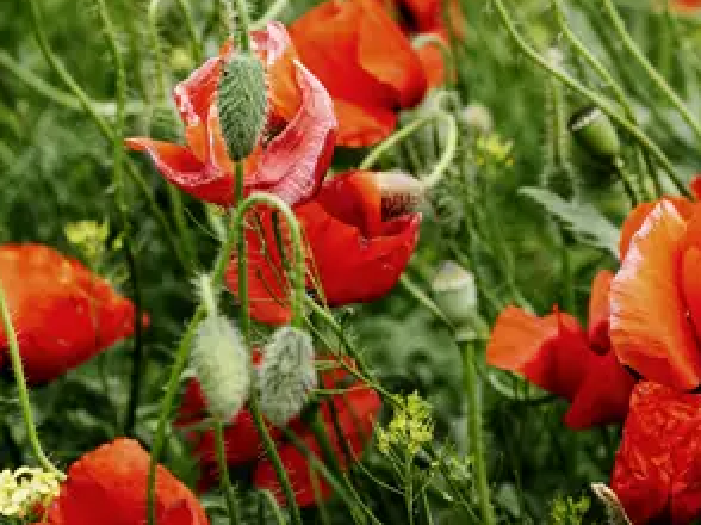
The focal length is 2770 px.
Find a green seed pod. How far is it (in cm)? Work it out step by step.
Position in the image: (242, 103)
Edges: (239, 158), (242, 51)
Apparent span = sqrt((242 - 239)^2 + (158 - 51)^2) = 107 px
True span: about 2.2 cm
Distance from the camera = focal length * true span / apparent span = 2770 * 2.2 / 107 = 57.0 cm
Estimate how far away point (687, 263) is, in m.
0.56
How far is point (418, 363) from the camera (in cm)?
73.6
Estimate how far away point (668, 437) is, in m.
0.57
